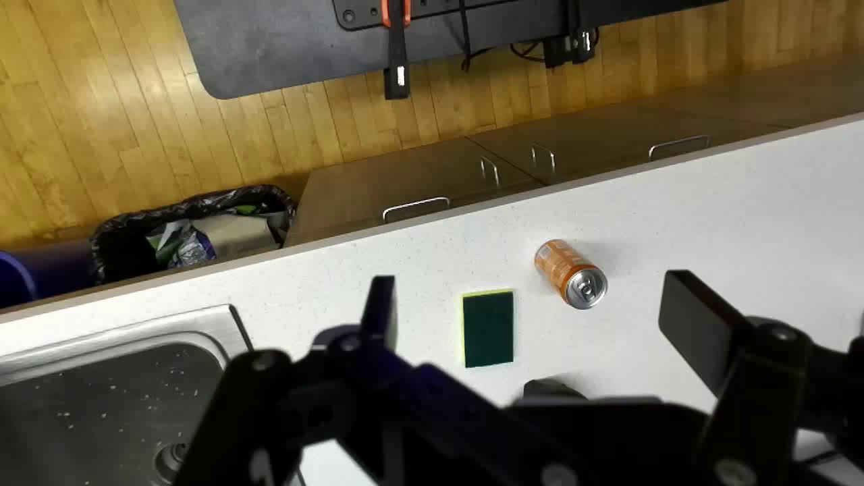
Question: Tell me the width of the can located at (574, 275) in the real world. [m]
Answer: Edge to edge, the can located at (574, 275) spans 0.053m.

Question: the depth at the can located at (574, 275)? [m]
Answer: The range from the camera to the can located at (574, 275) is 0.593m.

